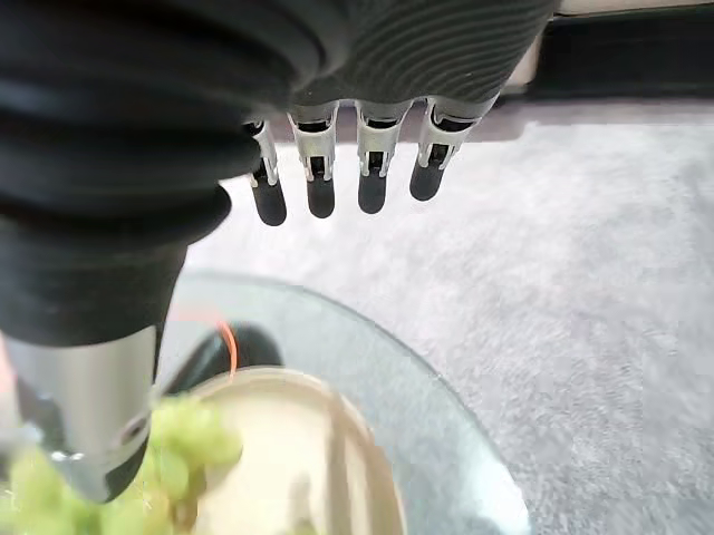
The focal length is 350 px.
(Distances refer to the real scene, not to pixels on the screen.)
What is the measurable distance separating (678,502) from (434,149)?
2.084 ft

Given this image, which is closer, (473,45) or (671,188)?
(473,45)

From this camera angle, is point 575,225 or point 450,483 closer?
point 450,483

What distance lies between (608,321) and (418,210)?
1.492ft

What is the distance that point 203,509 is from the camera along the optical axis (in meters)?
0.215

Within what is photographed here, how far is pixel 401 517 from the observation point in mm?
183

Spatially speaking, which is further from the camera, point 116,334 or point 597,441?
point 597,441

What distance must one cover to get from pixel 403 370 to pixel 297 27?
21.7cm

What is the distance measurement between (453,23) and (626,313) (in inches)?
29.60

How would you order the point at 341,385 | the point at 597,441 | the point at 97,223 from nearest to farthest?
the point at 97,223
the point at 341,385
the point at 597,441

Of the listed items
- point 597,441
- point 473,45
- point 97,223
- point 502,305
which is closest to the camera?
point 97,223

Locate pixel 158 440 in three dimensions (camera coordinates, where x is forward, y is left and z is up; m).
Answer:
(0.232, 0.119, -0.103)

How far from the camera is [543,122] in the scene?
97.3cm

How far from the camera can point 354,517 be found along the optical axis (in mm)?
191

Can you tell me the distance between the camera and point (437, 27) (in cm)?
6.6

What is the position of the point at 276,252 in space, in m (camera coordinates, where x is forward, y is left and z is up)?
(0.901, 0.164, 0.083)

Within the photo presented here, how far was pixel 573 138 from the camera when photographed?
910mm

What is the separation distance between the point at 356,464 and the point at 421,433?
0.042m

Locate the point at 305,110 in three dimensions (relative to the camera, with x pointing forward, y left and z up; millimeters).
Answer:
(109, 11, 54)

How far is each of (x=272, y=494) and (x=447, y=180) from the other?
0.877 m

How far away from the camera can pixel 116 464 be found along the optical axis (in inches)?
4.20

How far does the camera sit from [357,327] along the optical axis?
0.280 meters

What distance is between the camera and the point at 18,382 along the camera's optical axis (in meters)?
0.079
